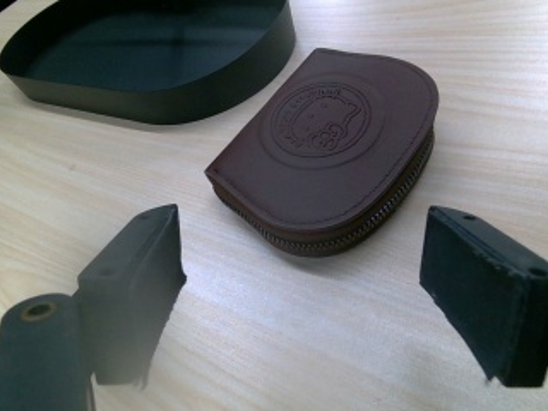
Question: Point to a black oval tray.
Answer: column 154, row 103

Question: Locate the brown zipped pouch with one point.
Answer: column 329, row 144

